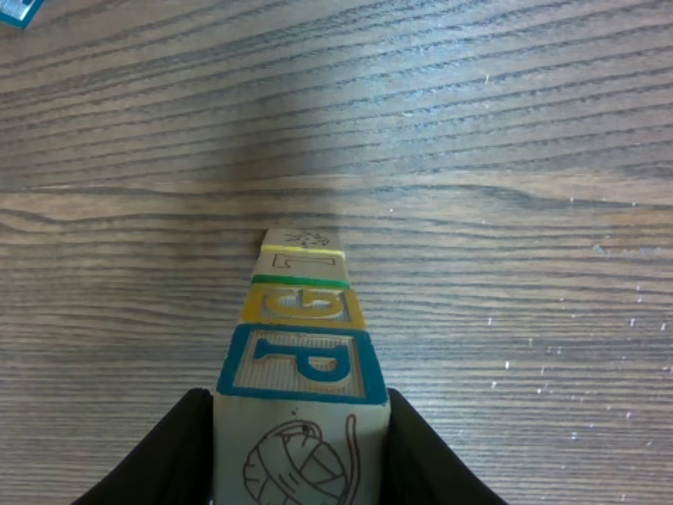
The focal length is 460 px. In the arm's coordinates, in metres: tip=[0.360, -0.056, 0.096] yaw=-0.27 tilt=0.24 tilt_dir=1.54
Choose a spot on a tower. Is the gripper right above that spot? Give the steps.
Tower: pixel (303, 362)
Where the gripper would land: (277, 414)
Error right in the picture ≈ 0.005 m
Error up in the picture ≈ 0.014 m
Picture right, in the arm's axes = (cos(yaw), sin(yaw)) = (cos(-0.27), sin(-0.27)) = (0.964, -0.267)
Picture up, in the arm's axes = (-sin(yaw), cos(yaw)) = (0.267, 0.964)
Move = error right × picture right + error up × picture up = 0.005 × (0.964, -0.267) + 0.014 × (0.267, 0.964) = (0.009, 0.012) m
New position = tip + move = (0.360, -0.056) + (0.009, 0.012) = (0.369, -0.044) m
Distance to move = √(0.009² + 0.012²) = 0.015 m
Lined up (within 0.02 m)? 0.015 < 0.02, so yes
